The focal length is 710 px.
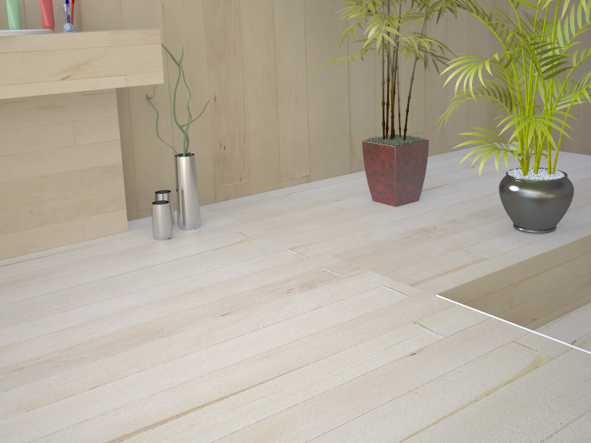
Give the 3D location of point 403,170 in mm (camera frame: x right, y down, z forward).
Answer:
(447, -212, 2915)

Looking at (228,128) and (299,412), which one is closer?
(299,412)

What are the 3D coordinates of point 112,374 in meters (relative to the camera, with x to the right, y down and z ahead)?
(-0.43, 0.35, 1.68)

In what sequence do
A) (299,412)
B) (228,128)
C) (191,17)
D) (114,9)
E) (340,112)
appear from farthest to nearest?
(340,112) → (228,128) → (191,17) → (114,9) → (299,412)

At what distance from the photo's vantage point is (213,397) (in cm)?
156

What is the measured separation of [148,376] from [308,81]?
1991mm

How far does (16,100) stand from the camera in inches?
94.5

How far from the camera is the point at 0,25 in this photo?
244cm

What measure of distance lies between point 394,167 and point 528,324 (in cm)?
84

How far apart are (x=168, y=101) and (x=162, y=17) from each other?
344mm

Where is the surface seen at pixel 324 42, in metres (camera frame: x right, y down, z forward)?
(0.14, -0.86, 3.33)

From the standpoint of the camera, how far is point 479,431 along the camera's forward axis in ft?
4.62

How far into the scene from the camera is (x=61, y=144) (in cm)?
253

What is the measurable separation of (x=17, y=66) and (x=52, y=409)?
1000 mm

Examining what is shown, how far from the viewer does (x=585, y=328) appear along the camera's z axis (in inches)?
95.1

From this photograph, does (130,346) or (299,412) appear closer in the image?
(299,412)

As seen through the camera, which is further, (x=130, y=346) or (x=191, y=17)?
(x=191, y=17)

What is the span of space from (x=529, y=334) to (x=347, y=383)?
1.68 feet

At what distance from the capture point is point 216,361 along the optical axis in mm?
1721

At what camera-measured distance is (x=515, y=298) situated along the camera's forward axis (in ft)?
7.59

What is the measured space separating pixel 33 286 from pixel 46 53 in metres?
0.73

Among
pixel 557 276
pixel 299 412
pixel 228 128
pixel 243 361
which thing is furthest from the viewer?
pixel 228 128

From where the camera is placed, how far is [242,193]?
322 cm
